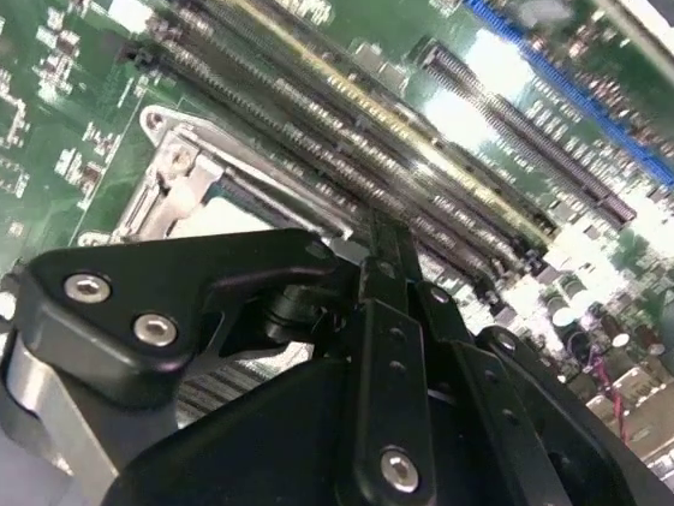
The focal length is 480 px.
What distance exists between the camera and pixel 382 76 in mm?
149

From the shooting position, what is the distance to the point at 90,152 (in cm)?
16.5

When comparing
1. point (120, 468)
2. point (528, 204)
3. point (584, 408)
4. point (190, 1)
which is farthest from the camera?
point (528, 204)

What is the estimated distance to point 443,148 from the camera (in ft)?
0.519

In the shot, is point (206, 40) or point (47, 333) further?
point (206, 40)

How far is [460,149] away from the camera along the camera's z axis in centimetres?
15.9

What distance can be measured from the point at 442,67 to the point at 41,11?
4.79 inches

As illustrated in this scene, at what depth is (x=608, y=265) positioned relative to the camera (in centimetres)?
17.8

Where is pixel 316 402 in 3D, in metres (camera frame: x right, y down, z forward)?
(-0.003, 0.024, 0.077)

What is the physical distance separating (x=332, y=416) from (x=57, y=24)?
0.480 feet

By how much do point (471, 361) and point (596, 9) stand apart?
0.067 m

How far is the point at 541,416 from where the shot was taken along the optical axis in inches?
3.92

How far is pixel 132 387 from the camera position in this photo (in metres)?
0.067

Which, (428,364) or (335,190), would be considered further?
(335,190)

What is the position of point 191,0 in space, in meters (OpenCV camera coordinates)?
(-0.041, -0.072, 0.136)

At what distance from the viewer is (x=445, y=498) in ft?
0.226

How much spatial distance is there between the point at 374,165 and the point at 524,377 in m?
0.086

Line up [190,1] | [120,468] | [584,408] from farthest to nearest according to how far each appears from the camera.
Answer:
[190,1]
[584,408]
[120,468]

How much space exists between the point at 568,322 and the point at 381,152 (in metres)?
0.099

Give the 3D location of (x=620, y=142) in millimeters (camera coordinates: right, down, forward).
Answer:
(91, -36, 150)

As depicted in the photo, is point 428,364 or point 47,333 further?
point 428,364

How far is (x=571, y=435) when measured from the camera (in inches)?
3.71

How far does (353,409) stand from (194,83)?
0.120 m
